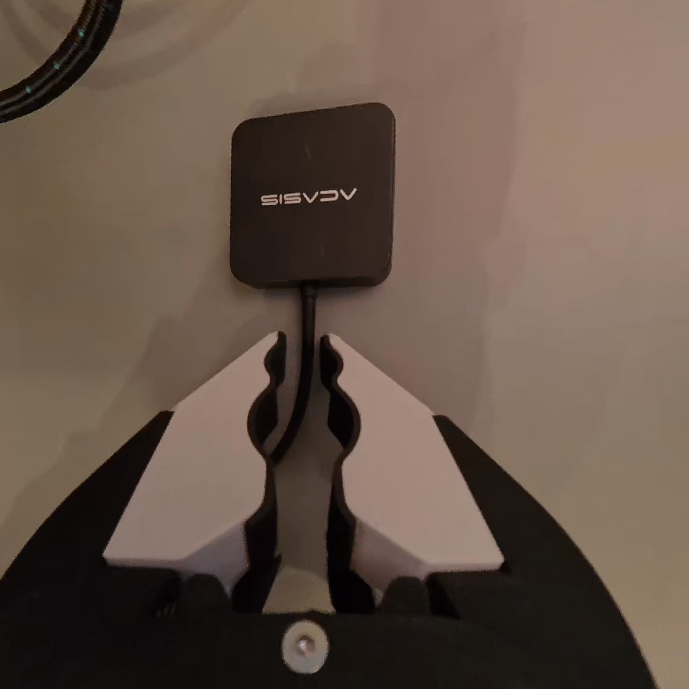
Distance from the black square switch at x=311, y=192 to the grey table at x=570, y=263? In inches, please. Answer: Roughly 3.7in in a straight line.
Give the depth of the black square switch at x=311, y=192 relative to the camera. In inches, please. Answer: Estimated at 5.9in.
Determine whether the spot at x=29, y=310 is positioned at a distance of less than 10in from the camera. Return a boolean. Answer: True
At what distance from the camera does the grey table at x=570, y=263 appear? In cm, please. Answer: 14.7cm from the camera.
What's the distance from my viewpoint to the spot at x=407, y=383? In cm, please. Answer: It's about 15.3cm away.
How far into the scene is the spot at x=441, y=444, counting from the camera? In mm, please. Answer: Somewhere near 88mm.
